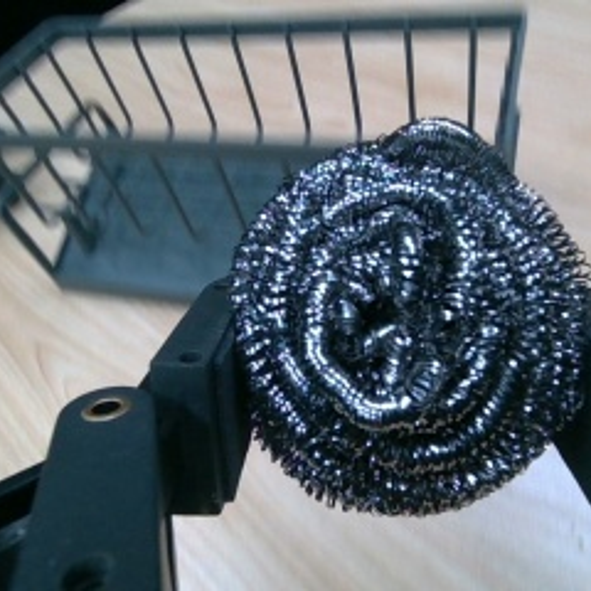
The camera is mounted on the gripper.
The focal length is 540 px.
Input: With the round steel-wool scourer as reference, answer right or left: where is the basket at (173, 141) in the image?
Output: Left
Input: Looking at this image, is the round steel-wool scourer too wide for a gripper whose fingers open to 3 centimetres? Write 1 for yes and 0 for no.
Output: 1
Input: Up or down: where is the round steel-wool scourer in the image relative to the basket at (173, 141)?
Output: Down
Input: i need to know: does the round steel-wool scourer go farther from the camera or closer to the camera when it's moved to the basket at (173, 141)?
Output: Farther
